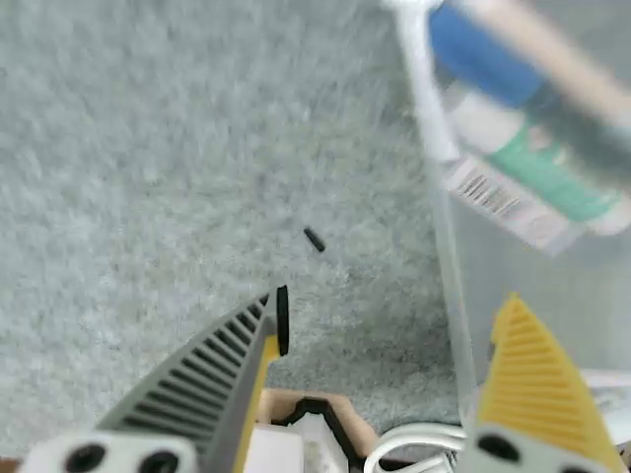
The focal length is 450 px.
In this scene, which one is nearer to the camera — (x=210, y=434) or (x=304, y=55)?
(x=210, y=434)

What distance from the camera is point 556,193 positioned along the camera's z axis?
17.6 centimetres

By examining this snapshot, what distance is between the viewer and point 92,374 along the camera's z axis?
0.235 m

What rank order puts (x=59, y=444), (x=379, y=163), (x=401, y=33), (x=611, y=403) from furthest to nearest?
(x=611, y=403)
(x=379, y=163)
(x=401, y=33)
(x=59, y=444)

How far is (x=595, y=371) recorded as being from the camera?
0.228 metres

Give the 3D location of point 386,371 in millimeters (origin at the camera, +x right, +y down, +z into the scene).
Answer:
(41, 71, 231)

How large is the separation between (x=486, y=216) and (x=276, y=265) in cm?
8.9

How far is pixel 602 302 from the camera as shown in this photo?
0.671 feet

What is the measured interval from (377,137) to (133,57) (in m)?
0.089

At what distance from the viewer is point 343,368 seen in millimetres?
231

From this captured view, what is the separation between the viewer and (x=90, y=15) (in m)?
0.146

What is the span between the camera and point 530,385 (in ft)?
0.301

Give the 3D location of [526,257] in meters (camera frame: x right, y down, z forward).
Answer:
(0.094, 0.011, 0.192)

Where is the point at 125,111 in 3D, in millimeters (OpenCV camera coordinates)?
(-65, -44, 162)

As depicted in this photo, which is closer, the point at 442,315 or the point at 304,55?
the point at 304,55

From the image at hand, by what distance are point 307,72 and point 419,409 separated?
0.189 m

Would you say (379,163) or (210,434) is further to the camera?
(379,163)

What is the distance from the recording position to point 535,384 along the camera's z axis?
0.092m

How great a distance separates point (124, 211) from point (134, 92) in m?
0.050

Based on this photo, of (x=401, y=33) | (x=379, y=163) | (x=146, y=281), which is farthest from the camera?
(x=146, y=281)

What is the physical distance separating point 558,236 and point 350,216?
87 mm

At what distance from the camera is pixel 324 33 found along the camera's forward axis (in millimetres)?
148

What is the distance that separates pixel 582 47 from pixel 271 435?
0.215 m
